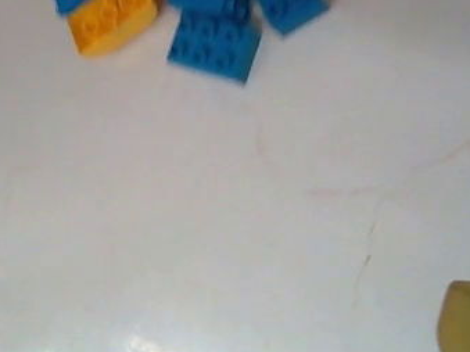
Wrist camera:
Operator: Getting the chunky blue plastic brick @ (211, 45) to the curved yellow brick @ (122, 10) means moving it which way on screen, right or left?
Robot: Left.
Operator: Is the chunky blue plastic brick @ (211, 45) narrow enough to fit between gripper fingers that open to 20 millimetres? Yes or no?
Robot: No.
